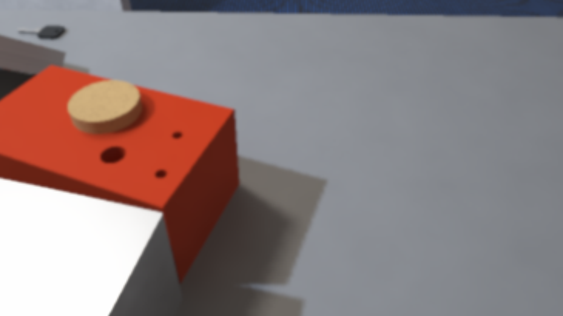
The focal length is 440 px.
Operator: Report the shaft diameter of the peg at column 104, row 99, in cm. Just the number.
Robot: 3.8
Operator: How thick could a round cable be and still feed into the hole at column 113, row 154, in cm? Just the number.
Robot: 1.3
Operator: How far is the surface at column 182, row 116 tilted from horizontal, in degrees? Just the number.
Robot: 0
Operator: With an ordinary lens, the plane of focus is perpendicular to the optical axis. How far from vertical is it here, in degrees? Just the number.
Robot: 44
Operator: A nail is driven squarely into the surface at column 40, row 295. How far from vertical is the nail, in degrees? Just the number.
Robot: 0
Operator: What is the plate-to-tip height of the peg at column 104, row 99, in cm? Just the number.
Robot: 0.8
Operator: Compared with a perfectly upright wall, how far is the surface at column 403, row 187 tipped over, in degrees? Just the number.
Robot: 90
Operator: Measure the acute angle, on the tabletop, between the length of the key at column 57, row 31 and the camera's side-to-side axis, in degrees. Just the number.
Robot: 7
